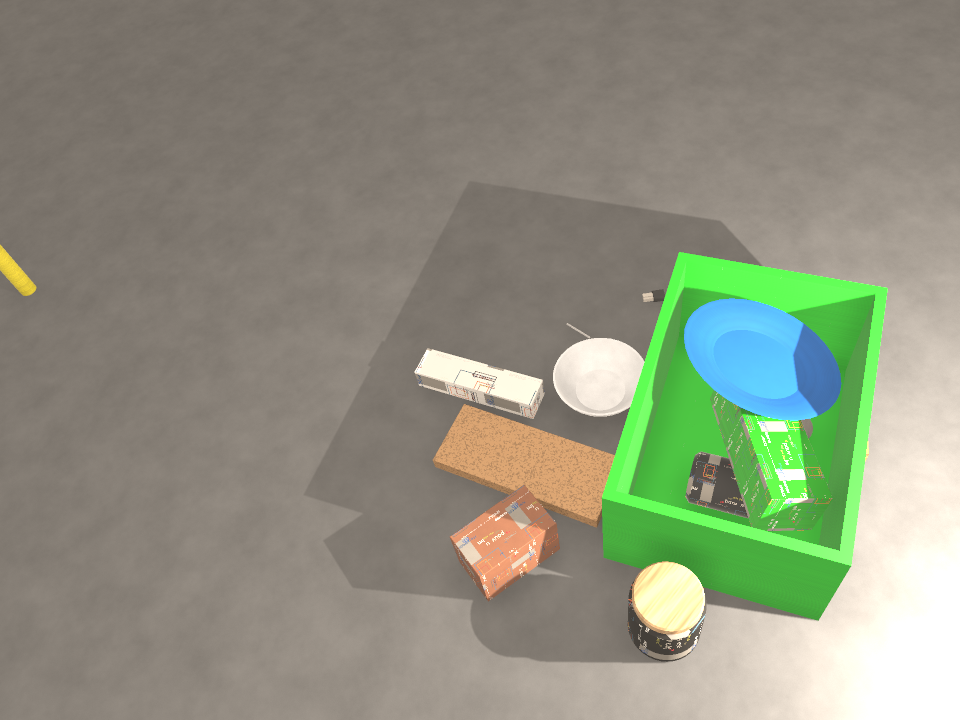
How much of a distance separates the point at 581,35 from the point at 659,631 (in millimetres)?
1269

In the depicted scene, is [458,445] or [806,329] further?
[458,445]

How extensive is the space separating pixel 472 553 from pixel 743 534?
1.035ft

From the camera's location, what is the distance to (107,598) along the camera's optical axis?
3.645 feet

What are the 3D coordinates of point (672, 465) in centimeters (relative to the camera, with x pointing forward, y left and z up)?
(111.2, -25.9, -14.2)

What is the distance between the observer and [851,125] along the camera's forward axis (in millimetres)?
1453

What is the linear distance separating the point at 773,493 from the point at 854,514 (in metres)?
0.08

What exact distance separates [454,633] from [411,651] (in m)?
0.06

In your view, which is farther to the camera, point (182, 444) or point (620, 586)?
point (182, 444)

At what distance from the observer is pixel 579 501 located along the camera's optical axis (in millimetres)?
1079

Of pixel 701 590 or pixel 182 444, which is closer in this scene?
pixel 701 590

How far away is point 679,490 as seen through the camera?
3.575ft

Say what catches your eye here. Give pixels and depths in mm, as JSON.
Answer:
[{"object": "jar", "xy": [666, 611], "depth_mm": 895}]

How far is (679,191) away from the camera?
4.640ft

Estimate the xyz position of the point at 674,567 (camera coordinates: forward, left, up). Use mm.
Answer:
(923, -217, -232)

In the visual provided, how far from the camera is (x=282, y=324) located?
1.36 meters

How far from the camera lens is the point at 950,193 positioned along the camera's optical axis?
4.368 ft

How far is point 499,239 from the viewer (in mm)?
1404
